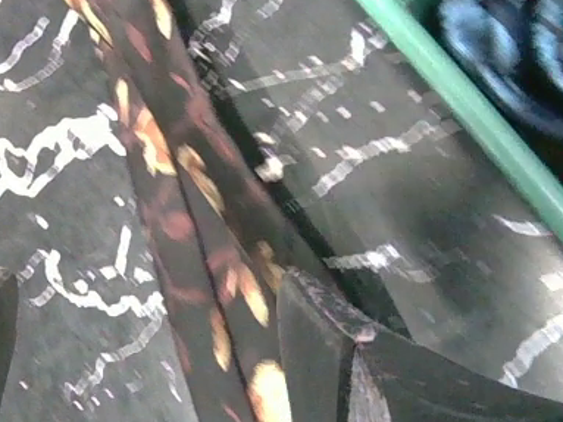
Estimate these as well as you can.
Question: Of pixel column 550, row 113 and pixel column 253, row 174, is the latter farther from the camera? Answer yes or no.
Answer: yes

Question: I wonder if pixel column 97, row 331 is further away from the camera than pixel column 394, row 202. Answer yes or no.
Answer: yes

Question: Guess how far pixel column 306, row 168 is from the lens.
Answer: It's roughly 214 mm from the lens.

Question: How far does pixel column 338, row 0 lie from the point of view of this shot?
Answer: 208 mm from the camera.

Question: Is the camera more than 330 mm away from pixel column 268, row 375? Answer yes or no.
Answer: no

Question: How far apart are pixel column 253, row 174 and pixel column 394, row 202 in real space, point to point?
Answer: Looks like 46 mm.

